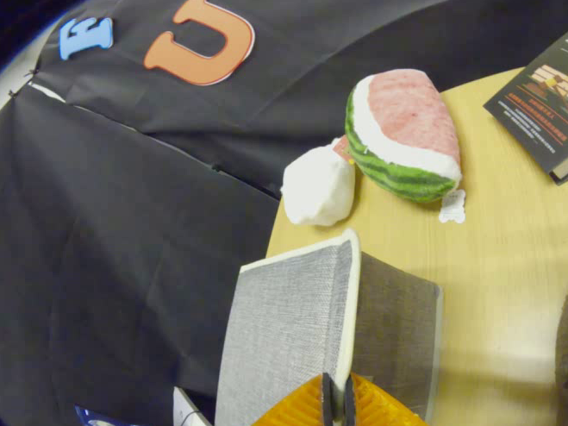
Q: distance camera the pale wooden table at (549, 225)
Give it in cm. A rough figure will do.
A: around 20 cm
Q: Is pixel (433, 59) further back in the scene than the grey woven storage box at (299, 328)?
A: yes
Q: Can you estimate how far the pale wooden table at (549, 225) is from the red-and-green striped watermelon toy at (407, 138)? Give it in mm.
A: around 204 mm
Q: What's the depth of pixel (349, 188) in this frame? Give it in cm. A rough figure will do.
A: around 46 cm
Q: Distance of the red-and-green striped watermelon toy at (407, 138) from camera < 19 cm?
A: no
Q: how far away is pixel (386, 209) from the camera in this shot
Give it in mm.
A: around 425 mm
